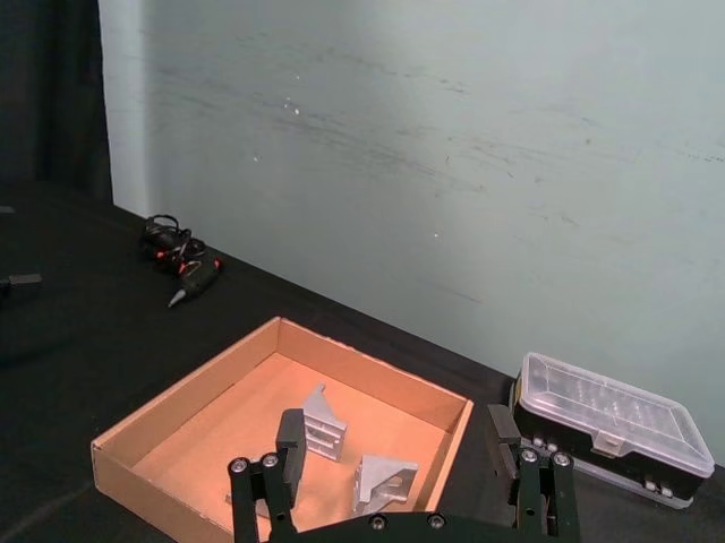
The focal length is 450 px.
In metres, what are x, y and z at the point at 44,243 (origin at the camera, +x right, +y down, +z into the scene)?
(-0.398, -0.036, 0.555)

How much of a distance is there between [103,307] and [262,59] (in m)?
0.580

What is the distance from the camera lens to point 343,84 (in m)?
0.774

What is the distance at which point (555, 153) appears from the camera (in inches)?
25.76

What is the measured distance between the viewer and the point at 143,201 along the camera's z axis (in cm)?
109.9

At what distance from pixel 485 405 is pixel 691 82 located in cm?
49.0

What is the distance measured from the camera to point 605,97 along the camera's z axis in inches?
23.85

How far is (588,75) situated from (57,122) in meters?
0.896

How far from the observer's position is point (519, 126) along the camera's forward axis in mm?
666

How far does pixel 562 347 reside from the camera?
2.419ft

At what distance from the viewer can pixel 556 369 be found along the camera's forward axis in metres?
0.437

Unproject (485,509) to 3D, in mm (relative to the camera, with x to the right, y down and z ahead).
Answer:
(94, 179, 334)

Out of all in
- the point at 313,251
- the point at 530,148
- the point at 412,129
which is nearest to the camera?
the point at 530,148

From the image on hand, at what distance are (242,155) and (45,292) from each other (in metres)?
0.534

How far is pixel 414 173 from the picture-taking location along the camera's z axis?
2.507 ft

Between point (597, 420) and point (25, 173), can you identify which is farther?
point (25, 173)

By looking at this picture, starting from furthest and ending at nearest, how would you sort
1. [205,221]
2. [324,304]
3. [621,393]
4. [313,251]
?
[205,221], [313,251], [324,304], [621,393]

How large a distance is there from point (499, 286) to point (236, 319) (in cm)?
45.5

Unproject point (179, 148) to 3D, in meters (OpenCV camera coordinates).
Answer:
(-0.408, -0.278, 0.996)

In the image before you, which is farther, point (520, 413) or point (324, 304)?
point (324, 304)

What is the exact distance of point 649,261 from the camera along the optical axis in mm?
639

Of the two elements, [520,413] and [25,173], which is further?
[25,173]

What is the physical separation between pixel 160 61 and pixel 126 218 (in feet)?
1.553
